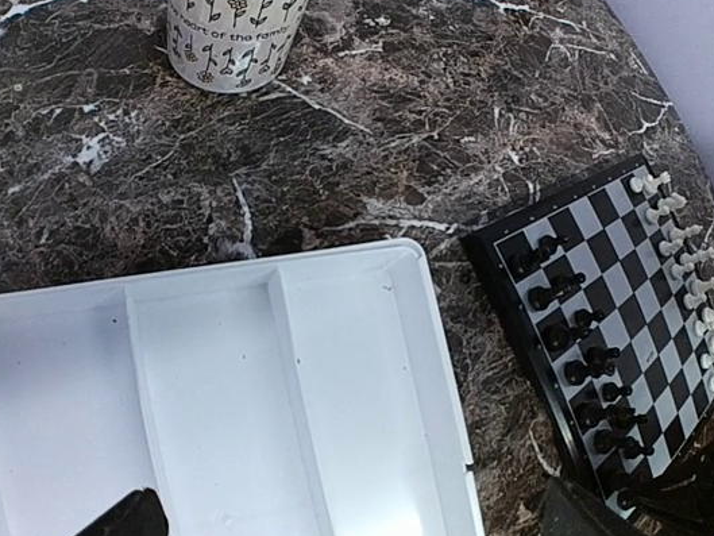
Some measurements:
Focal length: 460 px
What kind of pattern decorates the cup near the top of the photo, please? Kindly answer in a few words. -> Flowers on stems
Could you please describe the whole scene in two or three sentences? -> A white tray with divided compartments sits empty on a dark brown, marble-patterned table. To its right is a small chessboard with black and white pieces lined up on opposite sides. Part of a white decorated cup is visible at the top, and dark gripper fingers show at the bottom edge.
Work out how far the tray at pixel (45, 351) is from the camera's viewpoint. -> 0.212 metres
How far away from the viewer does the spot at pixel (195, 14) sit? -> 0.221 metres
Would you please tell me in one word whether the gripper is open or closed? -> Open
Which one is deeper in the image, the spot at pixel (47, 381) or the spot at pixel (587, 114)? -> the spot at pixel (587, 114)
